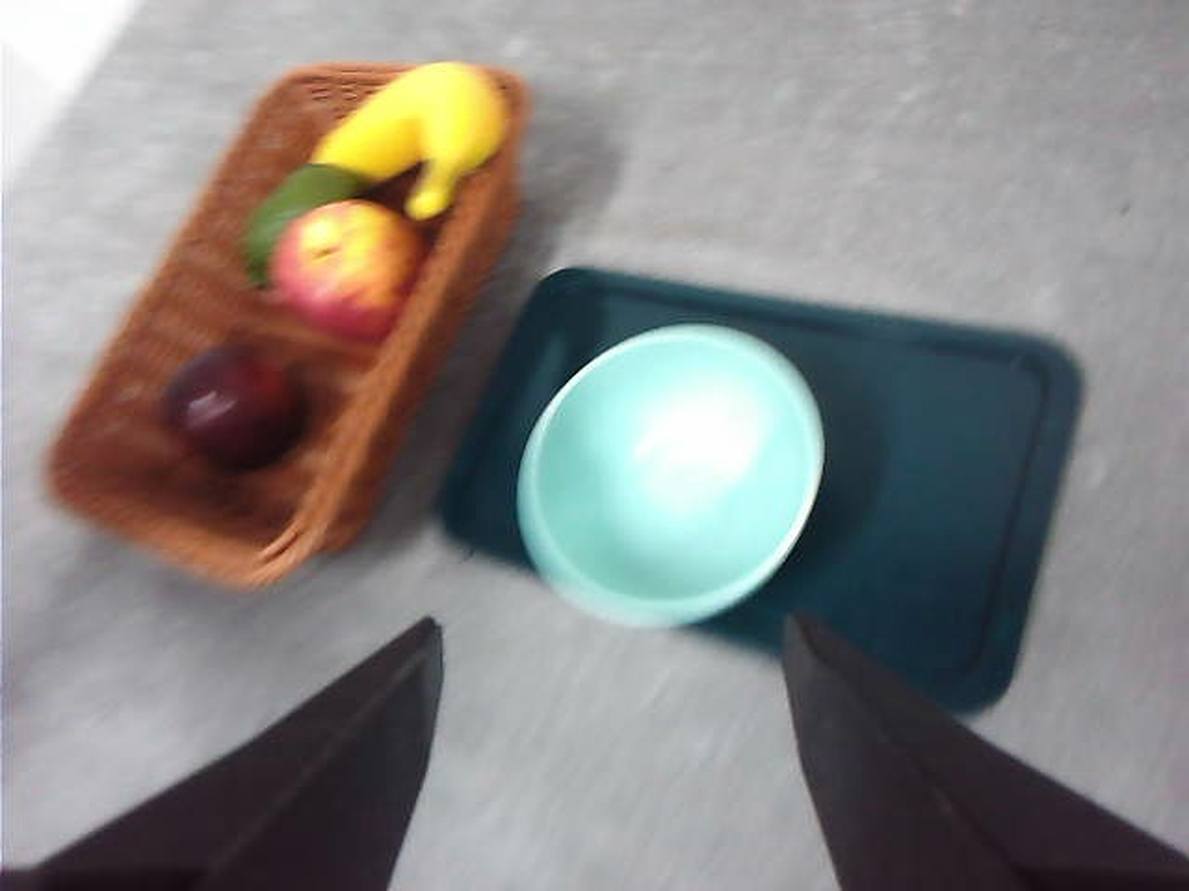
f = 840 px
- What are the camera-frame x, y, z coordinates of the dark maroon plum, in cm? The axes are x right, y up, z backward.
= (-18.8, 1.7, -42.5)
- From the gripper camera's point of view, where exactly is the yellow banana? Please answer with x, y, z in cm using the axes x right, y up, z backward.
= (-10.3, 16.5, -44.1)
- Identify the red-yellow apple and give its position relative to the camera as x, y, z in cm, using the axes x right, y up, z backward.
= (-13.2, 8.8, -41.8)
